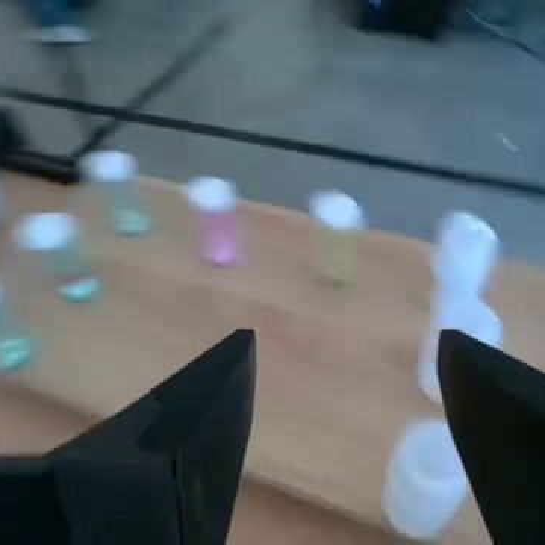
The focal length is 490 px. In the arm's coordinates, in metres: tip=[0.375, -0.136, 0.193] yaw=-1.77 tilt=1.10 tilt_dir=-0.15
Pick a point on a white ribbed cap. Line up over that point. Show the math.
White ribbed cap: pixel (333, 209)
Spot straight below the gripper: (361, 538)
Gap right in the picture ≈ -0.005 m
Gap up in the picture ≈ 0.162 m
Picture right, in the arm's axes = (cos(yaw), sin(yaw)) = (cos(-1.77), sin(-1.77)) = (-0.198, -0.980)
Picture up, in the arm's axes = (-sin(yaw), cos(yaw)) = (0.980, -0.198)
Move = gap right * picture right + gap up * picture up = -0.005 * (-0.198, -0.980) + 0.162 * (0.980, -0.198) = (0.160, -0.027) m
New position = tip + move = (0.375, -0.136) + (0.160, -0.027) = (0.535, -0.163) m
Length of the move = sqrt(0.160^2 + (-0.027)^2) = 0.162 m
Lined up before the move (within 0.02 m)? 0.162 >= 0.02, so no
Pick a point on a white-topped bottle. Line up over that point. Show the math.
White-topped bottle: pixel (108, 167)
Spot straight below the gripper: (361, 538)
Gap right in the picture ≈ -0.157 m
Gap up in the picture ≈ 0.212 m
Picture right, in the arm's axes = (cos(yaw), sin(yaw)) = (cos(-1.77), sin(-1.77)) = (-0.198, -0.980)
Picture up, in the arm's axes = (-sin(yaw), cos(yaw)) = (0.980, -0.198)
Move = gap right * picture right + gap up * picture up = -0.157 * (-0.198, -0.980) + 0.212 * (0.980, -0.198) = (0.239, 0.112) m
New position = tip + move = (0.375, -0.136) + (0.239, 0.112) = (0.614, -0.024) m
Length of the move = sqrt(0.239^2 + 0.112^2) = 0.264 m
Lined up before the move (within 0.02 m)? 0.264 >= 0.02, so no
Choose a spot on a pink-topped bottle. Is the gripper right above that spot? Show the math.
Pink-topped bottle: pixel (212, 196)
Spot straight below the gripper: (361, 538)
Gap right in the picture ≈ -0.081 m
Gap up in the picture ≈ 0.179 m
Picture right, in the arm's axes = (cos(yaw), sin(yaw)) = (cos(-1.77), sin(-1.77)) = (-0.198, -0.980)
Picture up, in the arm's axes = (-sin(yaw), cos(yaw)) = (0.980, -0.198)
Move = gap right * picture right + gap up * picture up = -0.081 * (-0.198, -0.980) + 0.179 * (0.980, -0.198) = (0.191, 0.044) m
New position = tip + move = (0.375, -0.136) + (0.191, 0.044) = (0.566, -0.092) m
Length of the move = sqrt(0.191^2 + 0.044^2) = 0.196 m
Lined up (within 0.02 m)? 0.196 >= 0.02, so no
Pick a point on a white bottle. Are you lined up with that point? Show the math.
White bottle: pixel (465, 256)
Spot straight below the gripper: (361, 538)
Gap right in the picture ≈ 0.067 m
Gap up in the picture ≈ 0.130 m
Picture right, in the arm's axes = (cos(yaw), sin(yaw)) = (cos(-1.77), sin(-1.77)) = (-0.198, -0.980)
Picture up, in the arm's axes = (-sin(yaw), cos(yaw)) = (0.980, -0.198)
Move = gap right * picture right + gap up * picture up = 0.067 * (-0.198, -0.980) + 0.130 * (0.980, -0.198) = (0.114, -0.091) m
New position = tip + move = (0.375, -0.136) + (0.114, -0.091) = (0.489, -0.227) m
Length of the move = sqrt(0.114^2 + (-0.091)^2) = 0.146 m
Lined up (within 0.02 m)? 0.146 >= 0.02, so no
